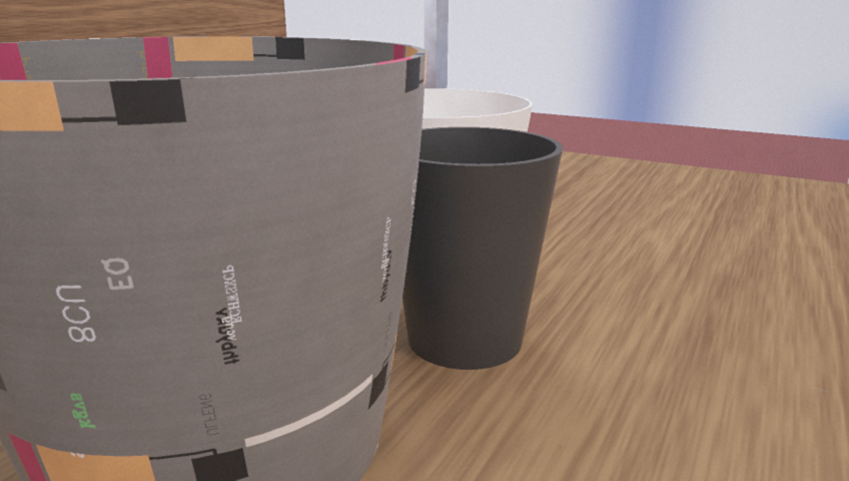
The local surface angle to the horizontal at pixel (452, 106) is 82 degrees.
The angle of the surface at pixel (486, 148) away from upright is 7 degrees.
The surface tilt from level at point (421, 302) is 83 degrees.
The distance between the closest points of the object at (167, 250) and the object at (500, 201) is 8 millimeters.
